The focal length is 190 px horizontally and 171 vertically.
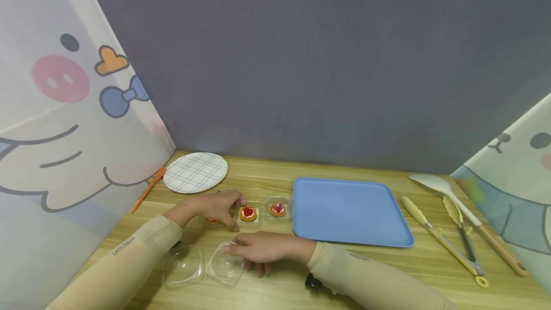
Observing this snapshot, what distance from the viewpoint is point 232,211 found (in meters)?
0.52

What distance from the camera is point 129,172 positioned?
544mm

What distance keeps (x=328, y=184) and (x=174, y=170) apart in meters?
0.51

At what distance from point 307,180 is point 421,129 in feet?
1.16

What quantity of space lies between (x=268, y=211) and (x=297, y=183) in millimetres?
138

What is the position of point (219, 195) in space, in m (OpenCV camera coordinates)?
(-0.142, 0.109, 0.475)

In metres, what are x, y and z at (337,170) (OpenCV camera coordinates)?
(0.207, 0.058, 0.668)

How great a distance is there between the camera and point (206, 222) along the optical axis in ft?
1.66

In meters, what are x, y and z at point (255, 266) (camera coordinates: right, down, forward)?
(-0.049, 0.273, 0.427)

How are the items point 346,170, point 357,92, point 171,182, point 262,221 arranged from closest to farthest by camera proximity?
point 357,92, point 262,221, point 171,182, point 346,170

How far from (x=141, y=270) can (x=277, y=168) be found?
44.0 cm

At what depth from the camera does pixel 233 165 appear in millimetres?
669

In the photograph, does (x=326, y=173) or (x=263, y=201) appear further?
(x=326, y=173)

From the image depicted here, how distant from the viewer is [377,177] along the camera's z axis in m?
0.65

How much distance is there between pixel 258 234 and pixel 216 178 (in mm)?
282

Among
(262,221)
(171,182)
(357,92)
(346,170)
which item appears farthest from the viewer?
(346,170)

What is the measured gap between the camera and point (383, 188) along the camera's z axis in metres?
0.61

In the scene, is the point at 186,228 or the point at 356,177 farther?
the point at 356,177

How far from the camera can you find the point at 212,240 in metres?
0.47

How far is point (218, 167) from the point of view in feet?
2.18

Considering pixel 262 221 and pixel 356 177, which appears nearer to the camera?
pixel 262 221

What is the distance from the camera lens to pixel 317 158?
652mm

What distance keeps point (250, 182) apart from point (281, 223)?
0.17 meters
